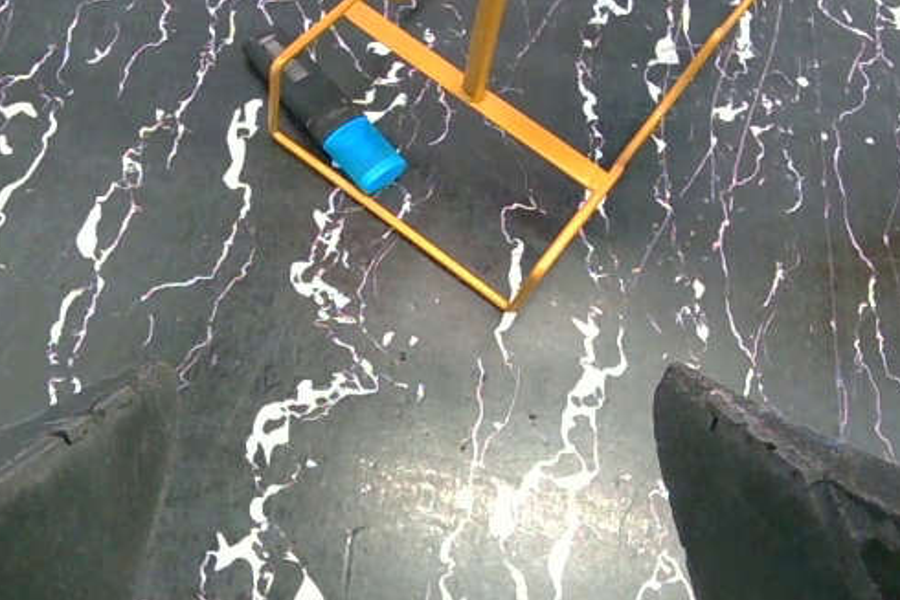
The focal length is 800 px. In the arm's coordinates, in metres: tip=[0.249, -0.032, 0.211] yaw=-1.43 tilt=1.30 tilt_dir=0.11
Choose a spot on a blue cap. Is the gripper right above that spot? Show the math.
Blue cap: at (368, 158)
Going straight down, the gripper lands at: (364, 520)
Error right in the picture: about -0.004 m
Error up in the picture: about 0.164 m
Picture right, in the arm's axes = (cos(yaw), sin(yaw)) = (cos(-1.43), sin(-1.43)) = (0.140, -0.990)
Picture up, in the arm's axes = (-sin(yaw), cos(yaw)) = (0.990, 0.140)
Move = error right * picture right + error up * picture up = -0.004 * (0.140, -0.990) + 0.164 * (0.990, 0.140) = (0.162, 0.027) m
Target = tip + move = (0.249, -0.032) + (0.162, 0.027) = (0.411, -0.005) m
Length of the move = sqrt(0.162^2 + 0.027^2) = 0.164 m
Lined up (within 0.02 m)? 0.164 >= 0.02, so no
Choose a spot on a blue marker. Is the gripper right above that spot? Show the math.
Blue marker: at (318, 103)
Going straight down, the gripper lands at: (364, 520)
Error right in the picture: about -0.028 m
Error up in the picture: about 0.193 m
Picture right, in the arm's axes = (cos(yaw), sin(yaw)) = (cos(-1.43), sin(-1.43)) = (0.140, -0.990)
Picture up, in the arm's axes = (-sin(yaw), cos(yaw)) = (0.990, 0.140)
Move = error right * picture right + error up * picture up = -0.028 * (0.140, -0.990) + 0.193 * (0.990, 0.140) = (0.187, 0.055) m
Target = tip + move = (0.249, -0.032) + (0.187, 0.055) = (0.436, 0.023) m
Length of the move = sqrt(0.187^2 + 0.055^2) = 0.195 m
Lined up (within 0.02 m)? 0.195 >= 0.02, so no
